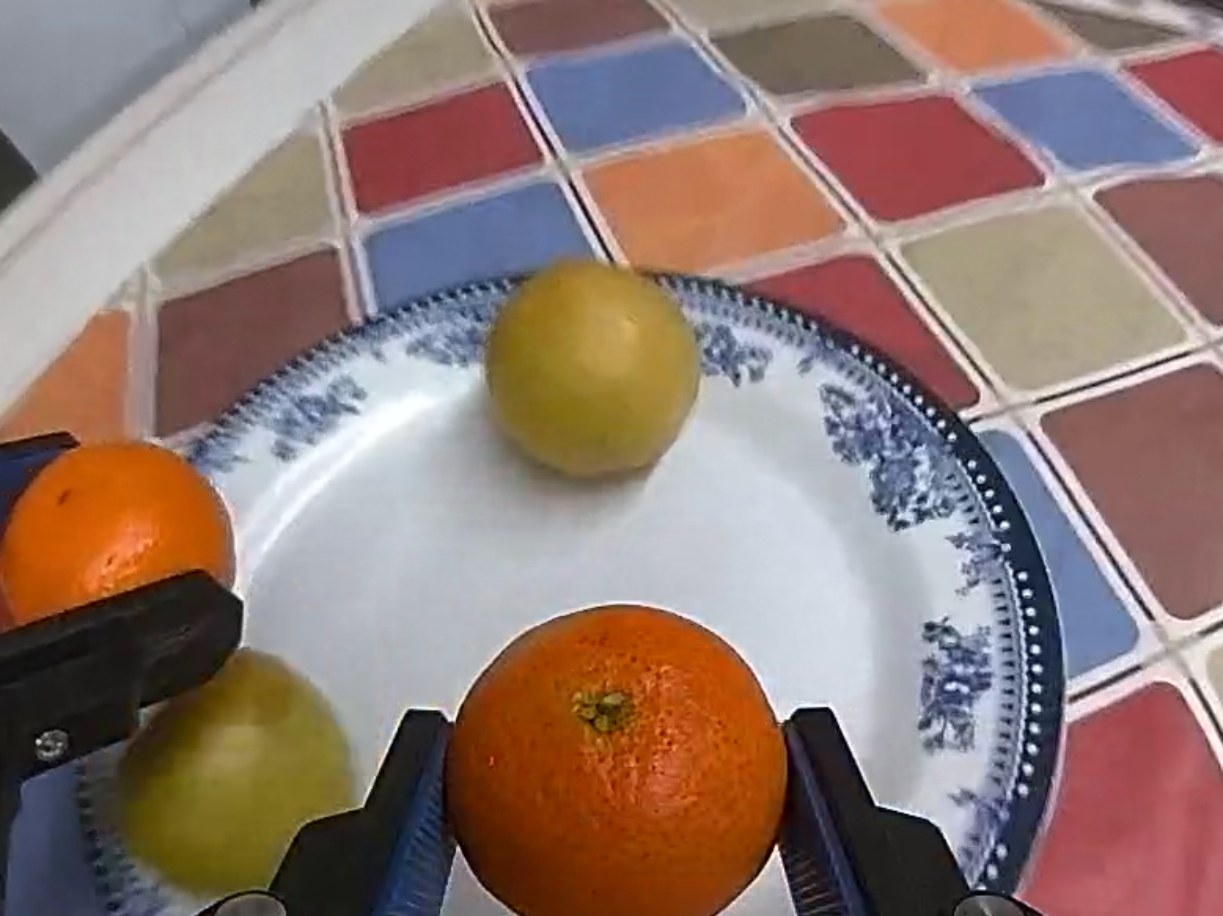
the orange at (615,765) distance from viewpoint (millimeters)	94
viewer distance to the yellow fruit at (588,348) (millimeters)	202
3D distance between the blue-and-white plate at (824,509) and the orange at (615,765) (millimeters)	131
the yellow fruit at (588,348) width (real) (millimeters)	46
